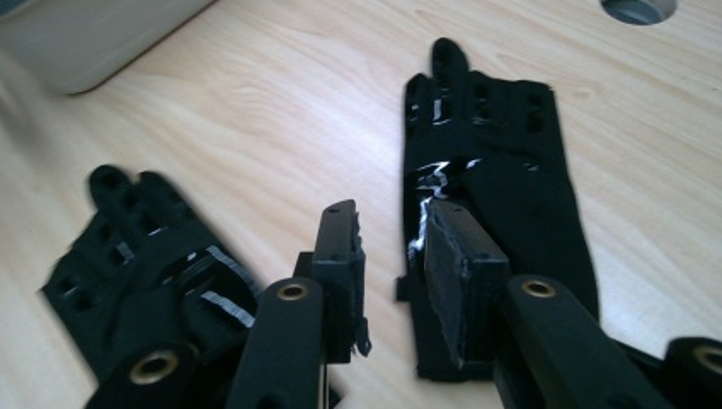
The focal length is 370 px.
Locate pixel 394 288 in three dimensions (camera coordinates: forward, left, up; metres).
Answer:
(0.206, -0.019, -0.047)

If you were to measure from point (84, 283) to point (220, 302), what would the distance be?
0.087 meters

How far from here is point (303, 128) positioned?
0.848 feet

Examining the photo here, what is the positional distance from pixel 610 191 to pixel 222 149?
249 mm

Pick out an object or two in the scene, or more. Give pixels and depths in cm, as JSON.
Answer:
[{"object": "grey tub", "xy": [92, 43], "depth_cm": 27.2}]

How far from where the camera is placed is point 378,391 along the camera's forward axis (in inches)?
7.32

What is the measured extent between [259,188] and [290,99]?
0.239 feet

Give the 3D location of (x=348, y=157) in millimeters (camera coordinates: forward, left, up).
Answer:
(244, 8, 31)

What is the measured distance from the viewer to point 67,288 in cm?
21.5

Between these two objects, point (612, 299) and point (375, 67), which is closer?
point (612, 299)

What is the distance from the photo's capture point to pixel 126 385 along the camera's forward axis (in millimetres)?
52

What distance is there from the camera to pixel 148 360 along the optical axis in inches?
2.25

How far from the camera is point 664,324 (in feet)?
0.602

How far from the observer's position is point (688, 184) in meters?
0.210

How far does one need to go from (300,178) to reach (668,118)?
0.234 m

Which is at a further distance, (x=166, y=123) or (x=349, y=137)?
(x=166, y=123)

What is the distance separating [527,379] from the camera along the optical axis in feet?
0.209

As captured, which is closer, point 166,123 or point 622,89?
point 622,89
